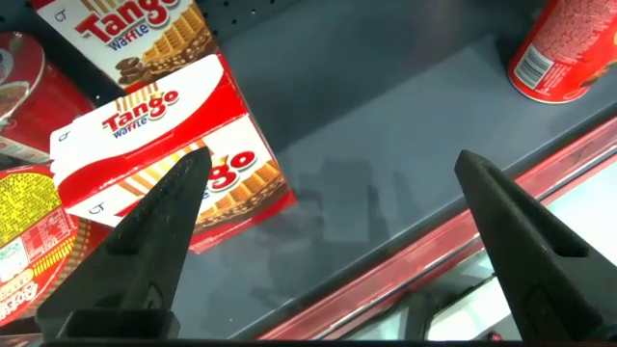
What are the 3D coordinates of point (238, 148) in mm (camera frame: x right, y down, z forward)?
(-37, -15, 172)

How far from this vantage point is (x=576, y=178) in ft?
0.959

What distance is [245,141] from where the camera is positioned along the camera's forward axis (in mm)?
170

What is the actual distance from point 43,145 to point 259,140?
200mm

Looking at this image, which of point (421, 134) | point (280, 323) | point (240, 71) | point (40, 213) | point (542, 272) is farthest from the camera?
point (240, 71)

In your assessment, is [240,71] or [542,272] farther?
[240,71]

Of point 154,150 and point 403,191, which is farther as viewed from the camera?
point 403,191

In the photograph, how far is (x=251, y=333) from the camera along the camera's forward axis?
0.242 meters

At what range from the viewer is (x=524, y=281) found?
0.271 feet

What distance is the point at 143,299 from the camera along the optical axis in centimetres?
7.4

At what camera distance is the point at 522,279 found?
83mm

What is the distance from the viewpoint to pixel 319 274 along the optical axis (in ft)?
0.825

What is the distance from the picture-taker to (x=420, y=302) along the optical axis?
280mm

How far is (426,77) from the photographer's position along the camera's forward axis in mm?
307

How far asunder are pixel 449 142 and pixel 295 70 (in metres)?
0.170

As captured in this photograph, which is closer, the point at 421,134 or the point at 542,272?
the point at 542,272

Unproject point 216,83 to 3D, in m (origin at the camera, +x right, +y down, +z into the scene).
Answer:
(-0.046, -0.048, 0.159)

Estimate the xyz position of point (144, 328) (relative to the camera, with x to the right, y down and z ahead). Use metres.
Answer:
(-0.033, 0.030, 0.063)

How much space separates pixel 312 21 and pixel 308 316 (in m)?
0.306

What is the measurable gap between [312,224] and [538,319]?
7.78 inches

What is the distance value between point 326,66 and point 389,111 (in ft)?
0.280

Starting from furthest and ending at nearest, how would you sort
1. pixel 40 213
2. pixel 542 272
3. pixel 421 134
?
1. pixel 421 134
2. pixel 40 213
3. pixel 542 272

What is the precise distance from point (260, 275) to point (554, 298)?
0.705 feet
